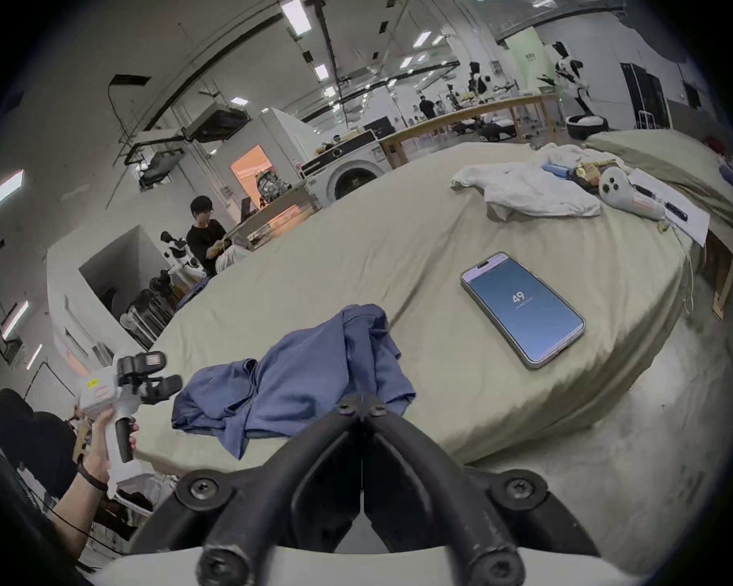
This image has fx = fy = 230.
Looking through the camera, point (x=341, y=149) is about 139.6 cm away.
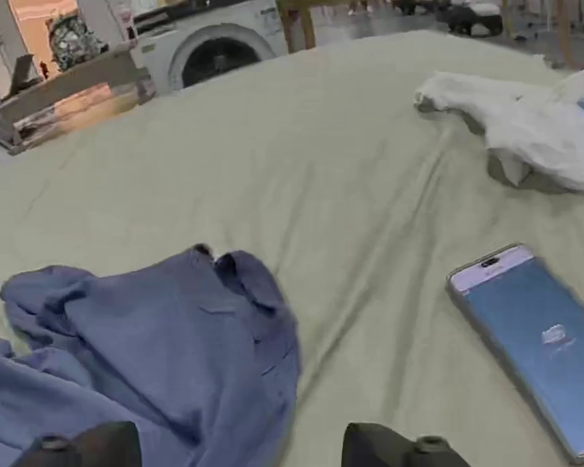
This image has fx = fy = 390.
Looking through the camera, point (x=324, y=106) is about 60.6 cm away.
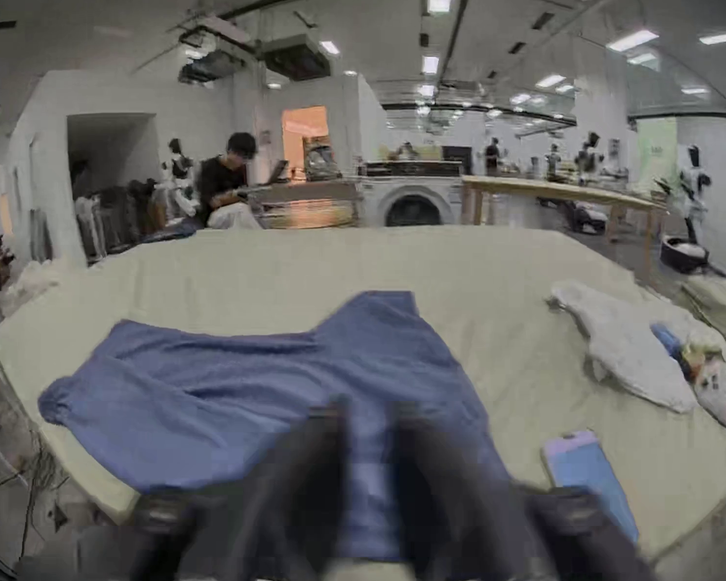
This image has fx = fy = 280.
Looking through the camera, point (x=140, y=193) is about 356.4 cm away.
